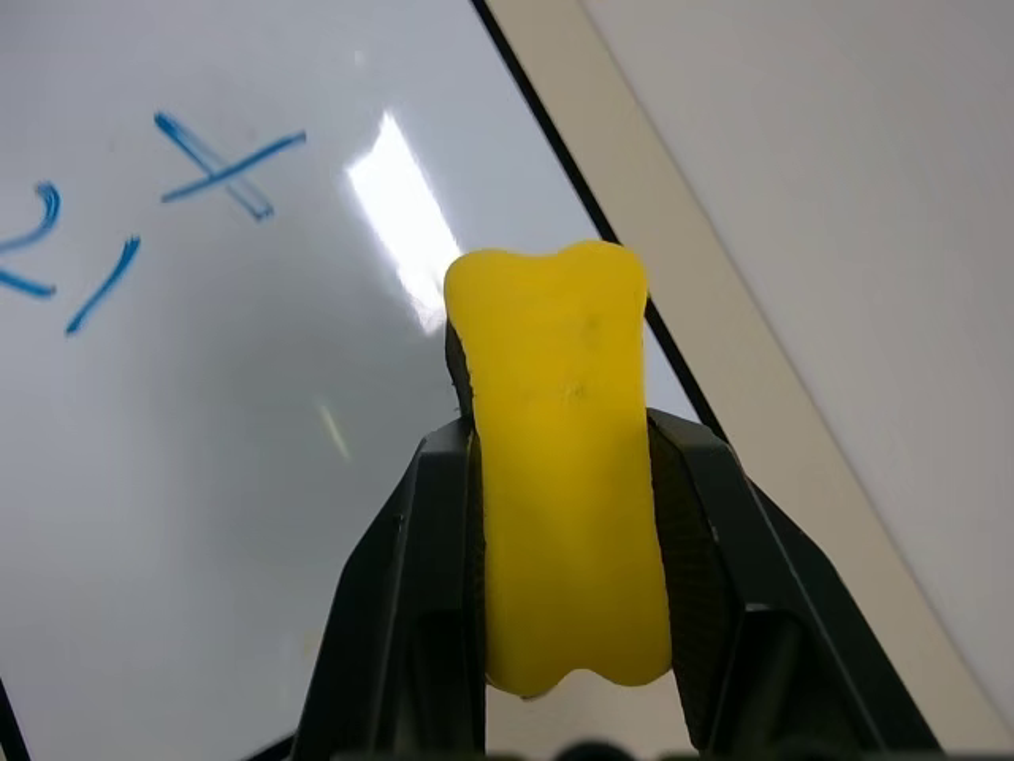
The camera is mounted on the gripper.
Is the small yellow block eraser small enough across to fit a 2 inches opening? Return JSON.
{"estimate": true}
